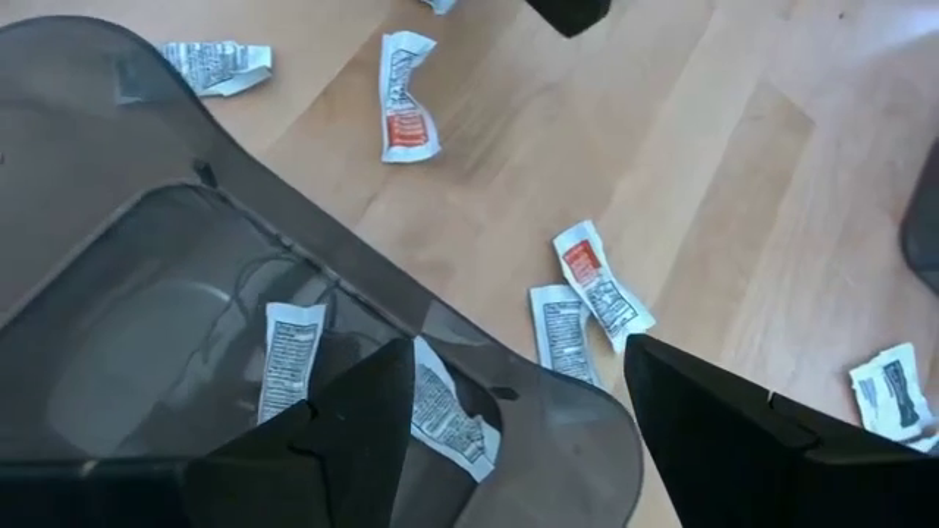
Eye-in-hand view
**Is there more horizontal room between the red-printed packet near x=618, y=308 and the left edge of the photo than between it and the right edge?**
Yes

**In a left-right flipped copy of this picture, which side would the small white packet near x=408, y=131 be on relative to the red-printed packet near x=618, y=308, left or right?**
Right

